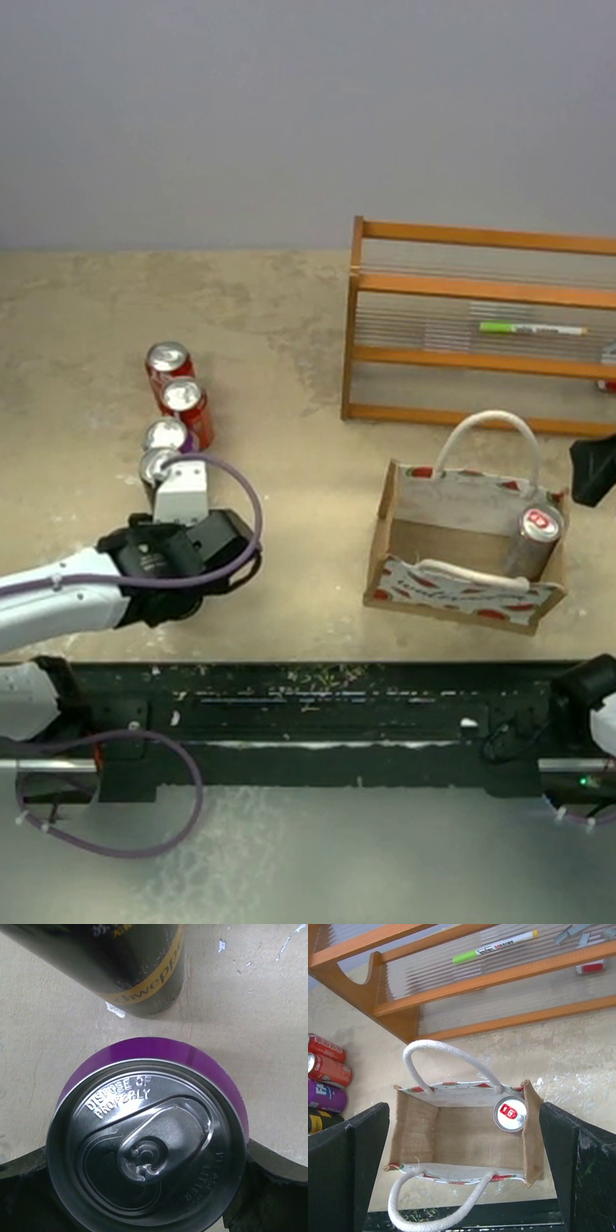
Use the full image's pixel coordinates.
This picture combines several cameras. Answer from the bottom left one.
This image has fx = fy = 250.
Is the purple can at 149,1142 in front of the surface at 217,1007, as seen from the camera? yes
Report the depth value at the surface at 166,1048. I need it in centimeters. 8.3 centimeters or so.
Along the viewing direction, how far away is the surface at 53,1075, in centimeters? It's roughly 20.2 centimeters from the lens.
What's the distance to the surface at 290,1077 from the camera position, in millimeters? 175 millimeters from the camera.
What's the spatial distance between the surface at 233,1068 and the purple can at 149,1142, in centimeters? Straight line: 12.4 centimeters.
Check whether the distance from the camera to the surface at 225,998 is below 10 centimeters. no
